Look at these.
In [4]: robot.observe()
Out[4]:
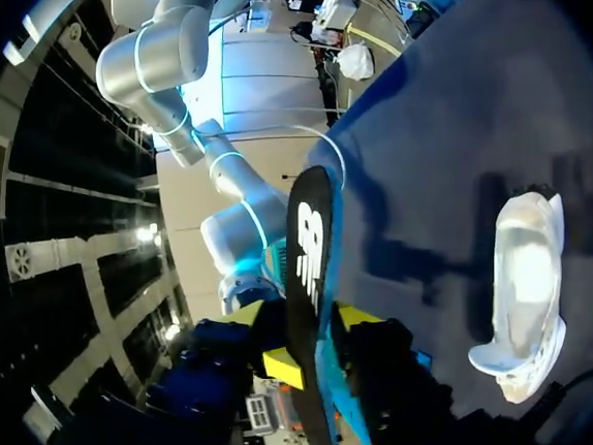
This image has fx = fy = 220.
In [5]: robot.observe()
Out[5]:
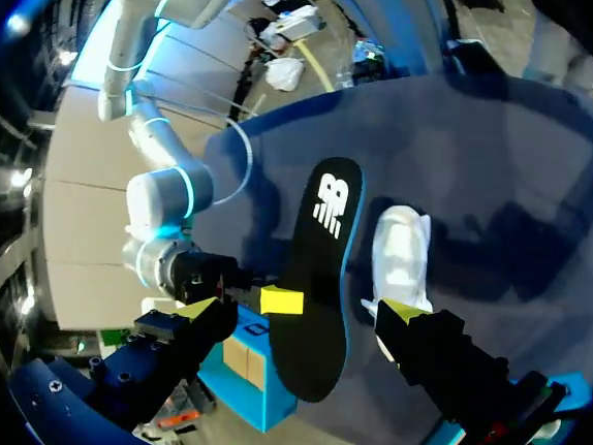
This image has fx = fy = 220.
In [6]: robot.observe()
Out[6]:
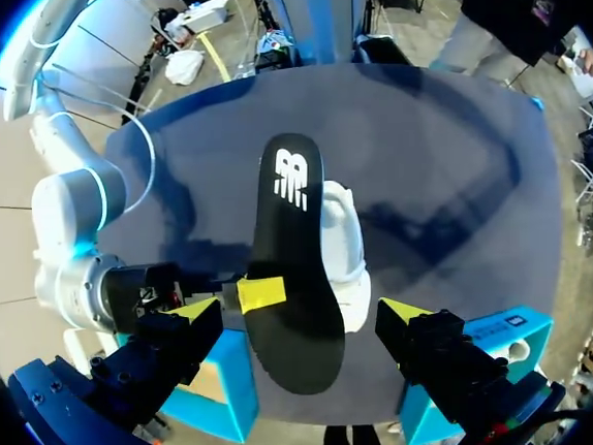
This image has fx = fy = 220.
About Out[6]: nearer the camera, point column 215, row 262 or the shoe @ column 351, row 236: The shoe @ column 351, row 236
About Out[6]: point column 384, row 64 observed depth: 40.7 centimeters
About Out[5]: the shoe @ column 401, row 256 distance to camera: 30.8 centimeters
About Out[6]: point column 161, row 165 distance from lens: 52.0 centimeters
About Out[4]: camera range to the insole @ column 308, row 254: 11.5 centimeters
